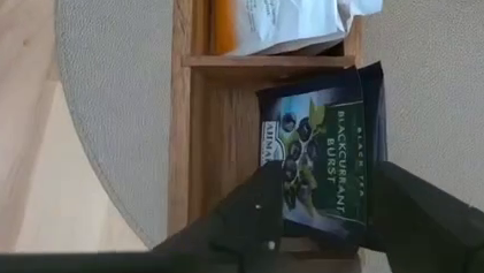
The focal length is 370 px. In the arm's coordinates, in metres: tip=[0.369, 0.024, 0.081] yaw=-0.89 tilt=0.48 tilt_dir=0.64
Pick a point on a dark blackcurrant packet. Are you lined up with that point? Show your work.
Dark blackcurrant packet: pixel (324, 157)
Where the gripper would land: (322, 172)
Offset right in the image: about 0.001 m
Offset up in the image: about 0.006 m
Image right, in the arm's axes = (cos(yaw), sin(yaw)) = (cos(-0.89), sin(-0.89)) = (0.629, -0.777)
Image up, in the arm's axes = (-sin(yaw), cos(yaw)) = (0.777, 0.629)
Move = offset right * image right + offset up * image up = 0.001 * (0.629, -0.777) + 0.006 * (0.777, 0.629) = (0.005, 0.003) m
Goal = tip + move = (0.369, 0.024) + (0.005, 0.003) = (0.374, 0.027) m
Length of the move = sqrt(0.005^2 + 0.003^2) = 0.006 m
Lined up (within 0.02 m)? 0.006 < 0.02, so yes
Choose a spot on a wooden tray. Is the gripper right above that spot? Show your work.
Wooden tray: pixel (182, 100)
Where the gripper would land: (322, 172)
Offset right in the image: about -0.056 m
Offset up in the image: about 0.028 m
Image right, in the arm's axes = (cos(yaw), sin(yaw)) = (cos(-0.89), sin(-0.89)) = (0.629, -0.777)
Image up, in the arm's axes = (-sin(yaw), cos(yaw)) = (0.777, 0.629)
Move = offset right * image right + offset up * image up = -0.056 * (0.629, -0.777) + 0.028 * (0.777, 0.629) = (-0.013, 0.061) m
Goal = tip + move = (0.369, 0.024) + (-0.013, 0.061) = (0.356, 0.085) m
Length of the move = sqrt((-0.013)^2 + 0.061^2) = 0.062 m
Lined up (within 0.02 m)? 0.062 >= 0.02, so no
